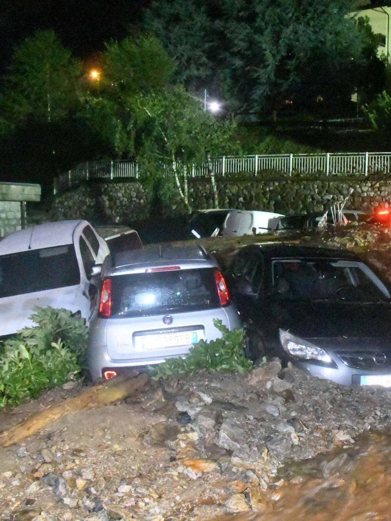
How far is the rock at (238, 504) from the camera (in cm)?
419.9
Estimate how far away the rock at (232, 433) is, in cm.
493.4
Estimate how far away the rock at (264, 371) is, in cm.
580.1
